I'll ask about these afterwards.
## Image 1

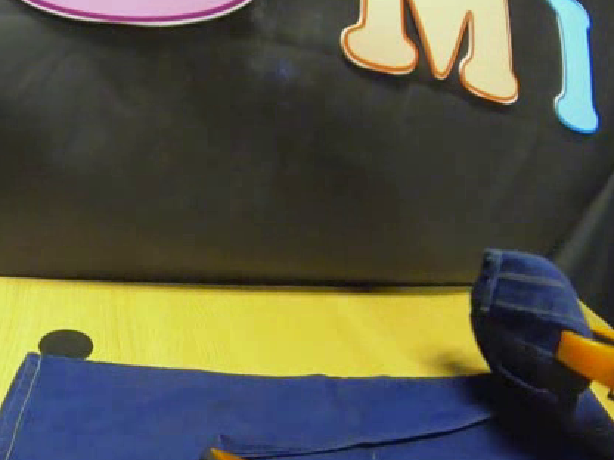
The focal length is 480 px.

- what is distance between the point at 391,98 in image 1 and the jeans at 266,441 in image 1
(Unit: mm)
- Around 421 mm
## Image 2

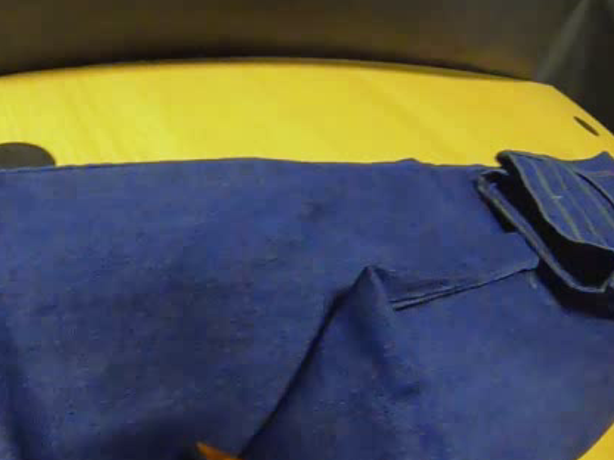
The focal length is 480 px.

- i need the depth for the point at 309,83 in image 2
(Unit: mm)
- Around 399 mm
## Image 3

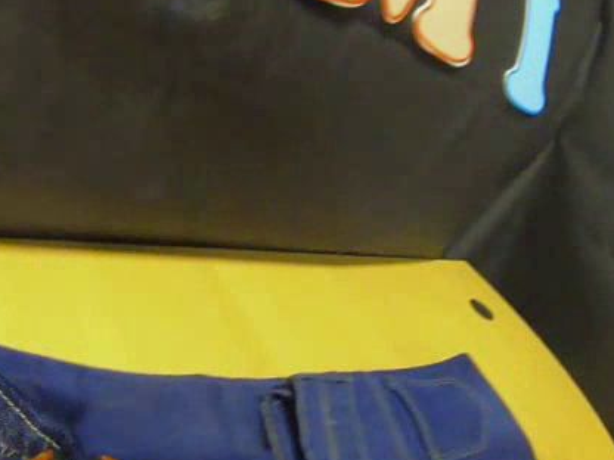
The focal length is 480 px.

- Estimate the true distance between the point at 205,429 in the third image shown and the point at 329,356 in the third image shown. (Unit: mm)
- Around 186 mm
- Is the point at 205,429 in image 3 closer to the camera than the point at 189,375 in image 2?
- No
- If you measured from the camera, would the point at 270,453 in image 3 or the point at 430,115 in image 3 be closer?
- The point at 270,453 in image 3
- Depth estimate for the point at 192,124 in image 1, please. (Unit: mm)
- Around 454 mm
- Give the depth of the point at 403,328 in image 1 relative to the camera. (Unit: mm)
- Around 595 mm
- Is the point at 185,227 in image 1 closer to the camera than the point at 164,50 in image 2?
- No
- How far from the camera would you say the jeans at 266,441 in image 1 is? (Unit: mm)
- Around 347 mm
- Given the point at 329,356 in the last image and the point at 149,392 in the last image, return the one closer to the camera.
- The point at 149,392 in the last image
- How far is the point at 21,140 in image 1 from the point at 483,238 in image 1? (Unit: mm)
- Around 672 mm
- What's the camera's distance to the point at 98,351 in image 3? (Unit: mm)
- Around 320 mm
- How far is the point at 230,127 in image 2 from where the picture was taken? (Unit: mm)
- Around 307 mm
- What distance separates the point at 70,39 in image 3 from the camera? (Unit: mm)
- Around 279 mm
